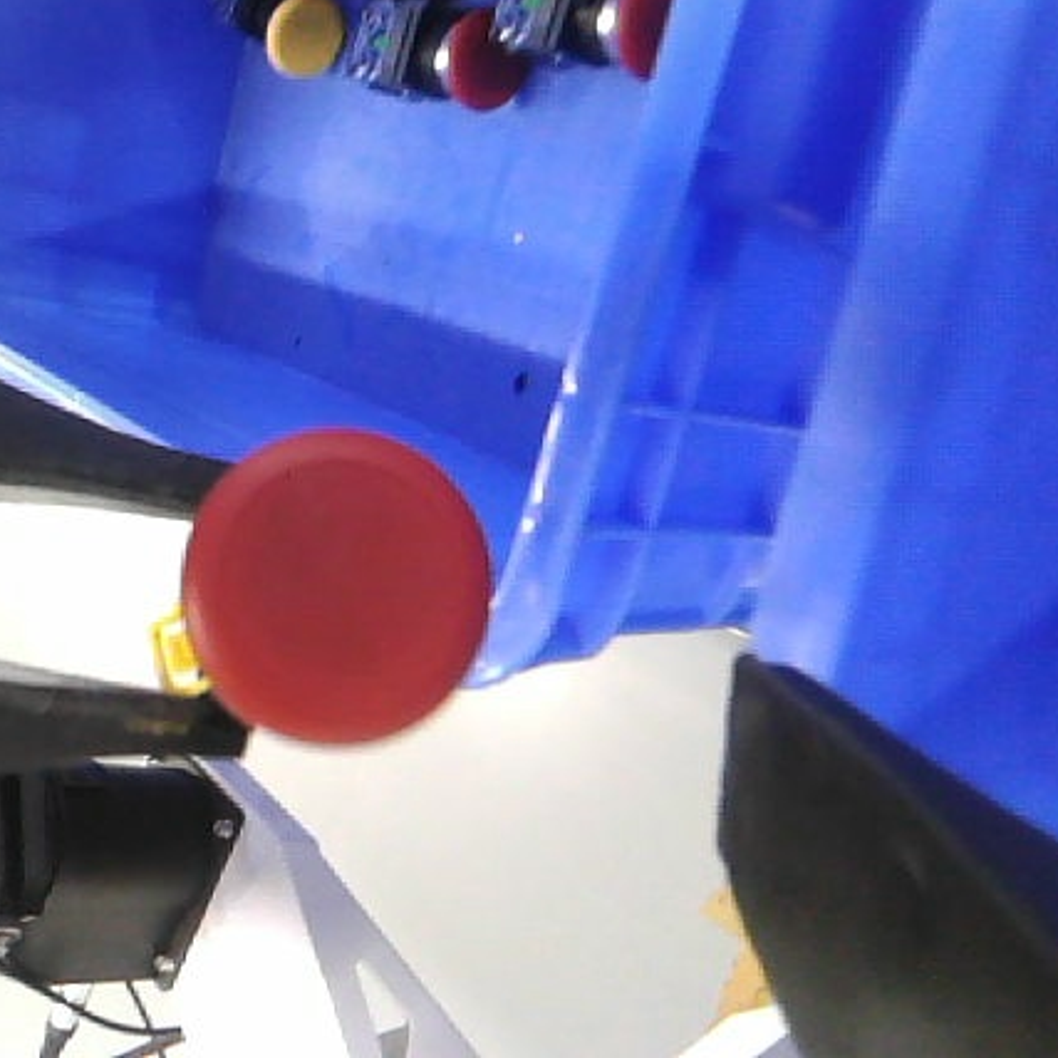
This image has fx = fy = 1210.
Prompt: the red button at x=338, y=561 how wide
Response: about 1.4 in

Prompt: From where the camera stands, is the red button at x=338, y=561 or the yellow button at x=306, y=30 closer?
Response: the red button

